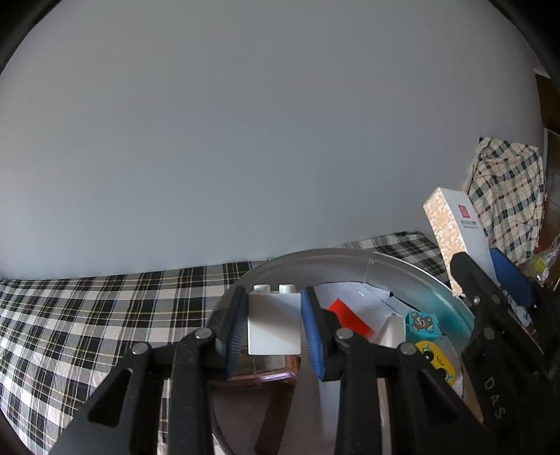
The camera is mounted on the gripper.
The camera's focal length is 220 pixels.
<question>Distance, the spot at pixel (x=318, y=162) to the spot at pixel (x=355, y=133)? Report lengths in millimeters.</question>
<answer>Around 79 mm, point to point.</answer>
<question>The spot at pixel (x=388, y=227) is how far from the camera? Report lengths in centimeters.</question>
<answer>The camera is 39.6 cm from the spot at pixel (x=388, y=227).</answer>
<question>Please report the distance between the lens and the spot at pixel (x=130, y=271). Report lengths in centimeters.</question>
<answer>The depth is 29.3 cm.</answer>
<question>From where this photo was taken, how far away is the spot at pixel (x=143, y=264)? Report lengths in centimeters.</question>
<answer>I'd say 29.5 cm.</answer>
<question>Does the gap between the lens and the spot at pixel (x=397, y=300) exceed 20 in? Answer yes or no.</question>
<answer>no</answer>
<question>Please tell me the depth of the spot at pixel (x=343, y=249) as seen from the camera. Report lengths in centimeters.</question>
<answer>It's 25.4 cm away.</answer>
